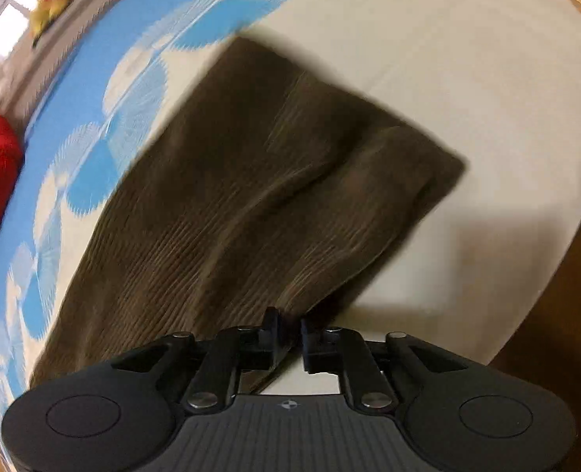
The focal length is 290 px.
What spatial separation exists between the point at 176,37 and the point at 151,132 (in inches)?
7.92

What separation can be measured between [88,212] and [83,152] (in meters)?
0.15

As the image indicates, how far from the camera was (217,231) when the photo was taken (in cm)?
18.2

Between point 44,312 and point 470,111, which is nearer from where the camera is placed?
point 470,111

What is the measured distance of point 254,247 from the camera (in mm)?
170

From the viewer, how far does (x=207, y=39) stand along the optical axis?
32.8 centimetres

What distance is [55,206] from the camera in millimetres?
404

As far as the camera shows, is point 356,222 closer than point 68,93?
Yes

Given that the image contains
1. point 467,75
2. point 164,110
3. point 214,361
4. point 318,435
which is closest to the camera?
point 318,435

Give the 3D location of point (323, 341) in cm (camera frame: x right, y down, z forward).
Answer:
(1.1, 3.7, 9.9)

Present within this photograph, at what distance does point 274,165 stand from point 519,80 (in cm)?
21.8

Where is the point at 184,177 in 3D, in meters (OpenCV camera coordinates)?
(-0.074, -0.042, 0.197)

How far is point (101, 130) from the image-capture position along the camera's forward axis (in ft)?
1.26

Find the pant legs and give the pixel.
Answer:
(253,202)

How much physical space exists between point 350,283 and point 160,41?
1.638 ft

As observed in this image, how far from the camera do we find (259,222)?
0.564 feet

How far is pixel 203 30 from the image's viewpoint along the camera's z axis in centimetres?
34.0

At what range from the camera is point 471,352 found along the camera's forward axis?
0.14 m
